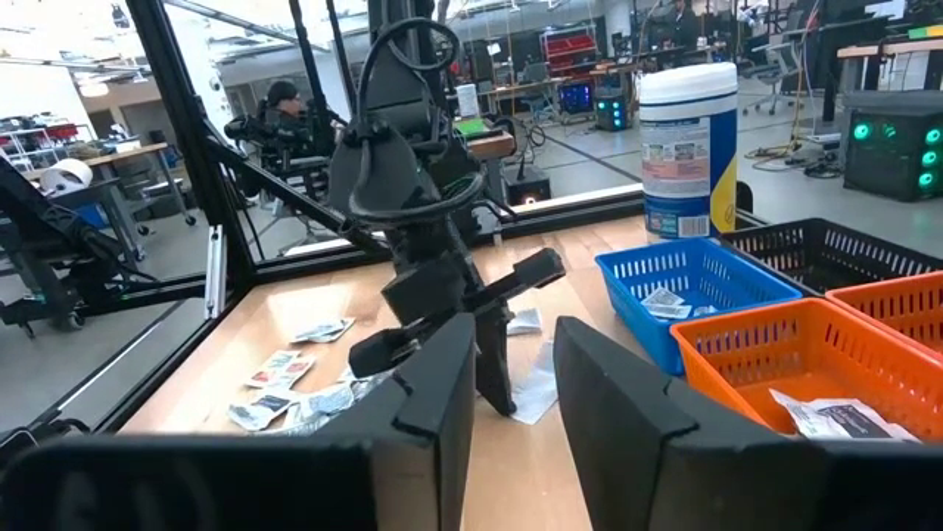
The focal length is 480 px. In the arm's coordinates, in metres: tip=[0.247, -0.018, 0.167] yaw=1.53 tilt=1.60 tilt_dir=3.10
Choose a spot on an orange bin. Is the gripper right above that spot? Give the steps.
Orange bin: pixel (797, 347)
Going straight down, the gripper lands: below the image
Error right in the image ≈ 0.215 m
Error up in the image ≈ 0.228 m
Image right, in the arm's axes = (cos(yaw), sin(yaw)) = (cos(1.53), sin(1.53)) = (0.041, 0.999)
Image up, in the arm's axes = (-sin(yaw), cos(yaw)) = (-0.999, 0.041)
Move = error right · image right + error up · image up = 0.215 · (0.041, 0.999) + 0.228 · (-0.999, 0.041) = (-0.219, 0.224) m
Target = tip + move = (0.247, -0.018) + (-0.219, 0.224) = (0.028, 0.206) m
Length of the move = √((-0.219)² + 0.224²) = 0.313 m
Lined up (within 0.02 m)? 0.313 ≥ 0.02, so no
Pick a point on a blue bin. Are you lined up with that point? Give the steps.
Blue bin: pixel (685, 266)
Going straight down, the gripper lands: below the image
Error right in the image ≈ 0.191 m
Error up in the image ≈ 0.376 m
Image right, in the arm's axes = (cos(yaw), sin(yaw)) = (cos(1.53), sin(1.53)) = (0.041, 0.999)
Image up, in the arm's axes = (-sin(yaw), cos(yaw)) = (-0.999, 0.041)
Move = error right · image right + error up · image up = 0.191 · (0.041, 0.999) + 0.376 · (-0.999, 0.041) = (-0.368, 0.206) m
Target = tip + move = (0.247, -0.018) + (-0.368, 0.206) = (-0.121, 0.188) m
Length of the move = √((-0.368)² + 0.206²) = 0.422 m
Lined up (within 0.02 m)? 0.422 ≥ 0.02, so no
